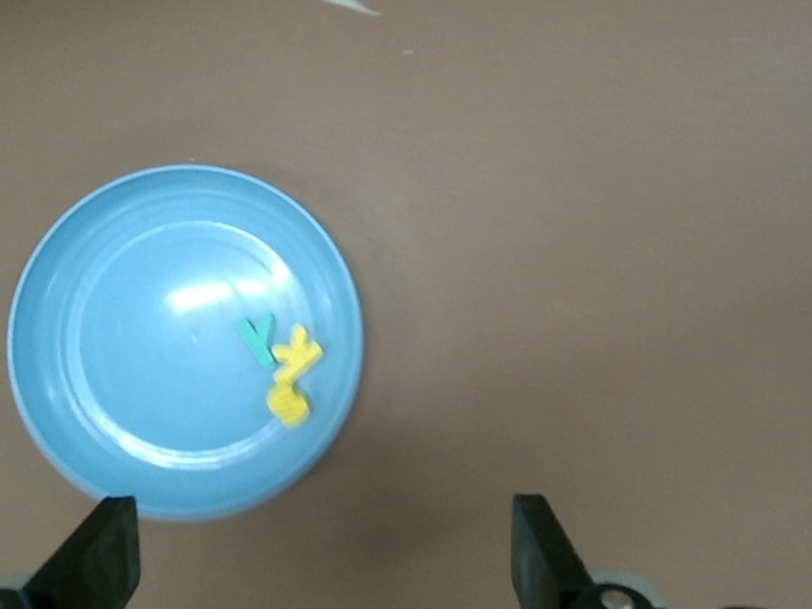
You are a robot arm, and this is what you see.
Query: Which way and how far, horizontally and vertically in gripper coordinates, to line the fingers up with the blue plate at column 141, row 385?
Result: left: 12.2 cm, down: 2.4 cm
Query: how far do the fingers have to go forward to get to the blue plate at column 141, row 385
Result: 20.4 cm
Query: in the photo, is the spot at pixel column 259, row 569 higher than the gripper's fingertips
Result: no
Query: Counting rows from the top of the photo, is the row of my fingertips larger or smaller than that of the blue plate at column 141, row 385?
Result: larger
